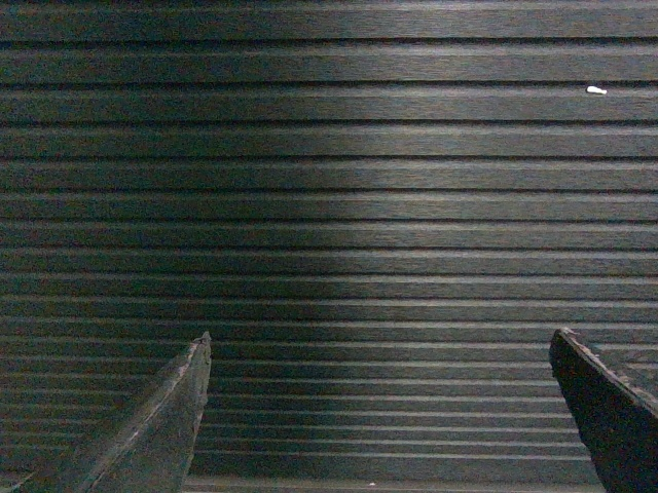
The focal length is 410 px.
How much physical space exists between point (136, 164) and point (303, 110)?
121mm

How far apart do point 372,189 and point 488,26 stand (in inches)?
4.64

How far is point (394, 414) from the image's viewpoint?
0.401 meters

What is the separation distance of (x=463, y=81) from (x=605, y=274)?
0.628ft

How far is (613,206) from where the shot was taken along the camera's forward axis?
28.9 cm

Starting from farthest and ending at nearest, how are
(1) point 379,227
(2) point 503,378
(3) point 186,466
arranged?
(2) point 503,378
(1) point 379,227
(3) point 186,466

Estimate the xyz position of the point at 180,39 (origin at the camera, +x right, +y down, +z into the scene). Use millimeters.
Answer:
(-91, -126, 238)

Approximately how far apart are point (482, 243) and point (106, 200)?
27.6 centimetres

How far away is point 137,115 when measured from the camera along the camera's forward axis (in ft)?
0.855

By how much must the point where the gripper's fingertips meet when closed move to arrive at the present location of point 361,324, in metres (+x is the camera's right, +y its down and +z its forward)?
(0.012, 0.035, 0.245)

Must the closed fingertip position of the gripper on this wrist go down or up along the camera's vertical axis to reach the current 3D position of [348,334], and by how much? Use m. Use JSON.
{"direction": "down", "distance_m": 0.045}

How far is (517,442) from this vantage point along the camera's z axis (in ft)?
1.362

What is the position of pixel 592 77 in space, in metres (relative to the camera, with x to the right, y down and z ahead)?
(0.153, -0.107, 0.246)

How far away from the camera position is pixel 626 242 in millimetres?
305

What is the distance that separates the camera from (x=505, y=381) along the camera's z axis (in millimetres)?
375

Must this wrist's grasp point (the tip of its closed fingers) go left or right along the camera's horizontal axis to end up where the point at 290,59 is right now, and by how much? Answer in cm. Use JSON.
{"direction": "left", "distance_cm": 3.6}

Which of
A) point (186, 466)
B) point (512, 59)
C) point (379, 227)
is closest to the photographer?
point (186, 466)

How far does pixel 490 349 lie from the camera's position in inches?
14.01

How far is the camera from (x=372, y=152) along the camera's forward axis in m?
0.269

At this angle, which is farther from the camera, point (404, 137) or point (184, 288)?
point (184, 288)

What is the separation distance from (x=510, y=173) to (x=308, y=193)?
5.40 inches

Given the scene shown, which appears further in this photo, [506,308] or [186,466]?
[506,308]

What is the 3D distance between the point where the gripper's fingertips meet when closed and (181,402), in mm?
45

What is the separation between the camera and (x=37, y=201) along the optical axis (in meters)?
0.296

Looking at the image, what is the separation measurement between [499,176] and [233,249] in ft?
0.642

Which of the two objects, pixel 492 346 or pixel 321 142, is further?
pixel 492 346

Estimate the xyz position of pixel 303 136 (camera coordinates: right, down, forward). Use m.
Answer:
(-0.021, -0.077, 0.265)
